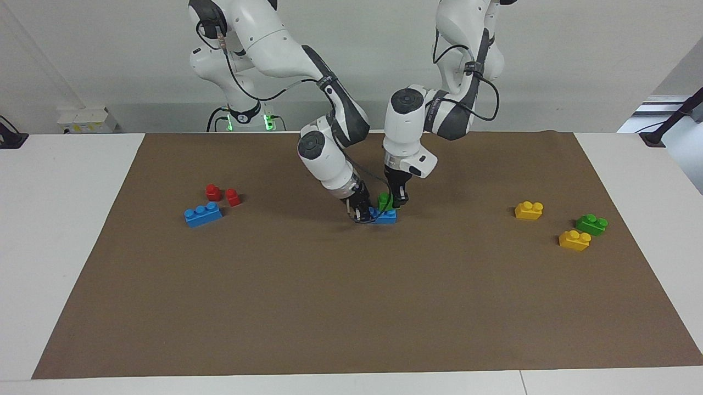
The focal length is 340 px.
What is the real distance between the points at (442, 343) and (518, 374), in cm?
17.8
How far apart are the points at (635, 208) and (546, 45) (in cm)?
100.7
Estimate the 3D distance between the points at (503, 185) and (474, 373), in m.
0.59
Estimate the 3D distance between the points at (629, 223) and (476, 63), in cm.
75.2
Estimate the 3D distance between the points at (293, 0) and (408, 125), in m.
1.10
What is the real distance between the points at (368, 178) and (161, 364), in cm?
74.9
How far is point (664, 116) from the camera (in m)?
1.18
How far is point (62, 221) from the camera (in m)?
1.00
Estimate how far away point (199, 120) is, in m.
1.96
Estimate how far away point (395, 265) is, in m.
0.94
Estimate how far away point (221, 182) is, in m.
1.10
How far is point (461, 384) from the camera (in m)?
0.77
